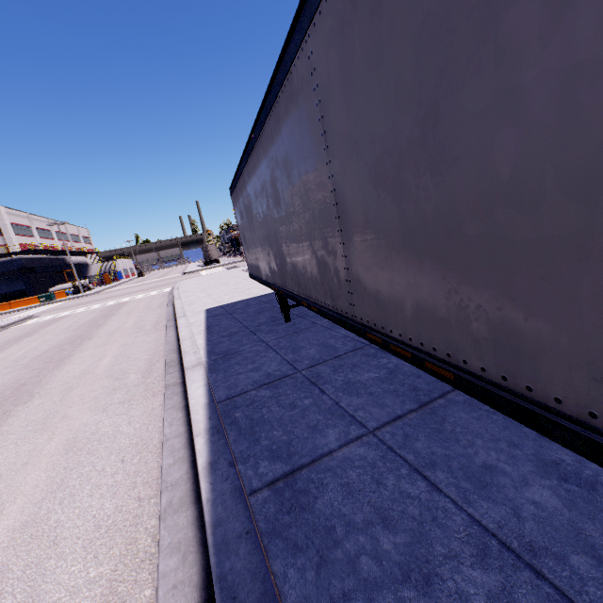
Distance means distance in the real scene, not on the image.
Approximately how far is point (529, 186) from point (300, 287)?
3569 millimetres

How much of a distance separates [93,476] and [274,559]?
277cm

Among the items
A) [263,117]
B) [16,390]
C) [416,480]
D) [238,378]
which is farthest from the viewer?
[16,390]

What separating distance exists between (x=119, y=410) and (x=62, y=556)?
8.89ft

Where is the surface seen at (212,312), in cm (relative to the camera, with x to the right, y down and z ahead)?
(-304, 37, 1029)

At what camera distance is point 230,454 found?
2.95 meters

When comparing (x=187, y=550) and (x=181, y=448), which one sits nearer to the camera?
(x=187, y=550)

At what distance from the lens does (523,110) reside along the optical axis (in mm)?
1111

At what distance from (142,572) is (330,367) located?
288 cm

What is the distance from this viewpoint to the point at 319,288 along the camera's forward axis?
12.3 feet

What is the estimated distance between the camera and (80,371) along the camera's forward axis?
7.60 meters

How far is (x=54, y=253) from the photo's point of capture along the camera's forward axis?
58.0 m

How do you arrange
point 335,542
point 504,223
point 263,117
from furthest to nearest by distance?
point 263,117 > point 335,542 > point 504,223

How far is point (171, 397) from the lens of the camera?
16.3 ft

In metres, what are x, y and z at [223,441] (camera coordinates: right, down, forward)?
(-0.82, 1.47, 3.17)

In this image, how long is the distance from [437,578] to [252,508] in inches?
51.9

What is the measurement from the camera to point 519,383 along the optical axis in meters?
1.42

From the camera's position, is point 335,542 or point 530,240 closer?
point 530,240

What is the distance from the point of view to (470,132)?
1.33m

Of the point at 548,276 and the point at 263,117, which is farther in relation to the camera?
the point at 263,117

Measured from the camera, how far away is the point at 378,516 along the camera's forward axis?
2.06 meters

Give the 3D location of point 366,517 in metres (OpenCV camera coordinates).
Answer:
(0.44, 1.48, 2.07)

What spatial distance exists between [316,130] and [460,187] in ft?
5.78
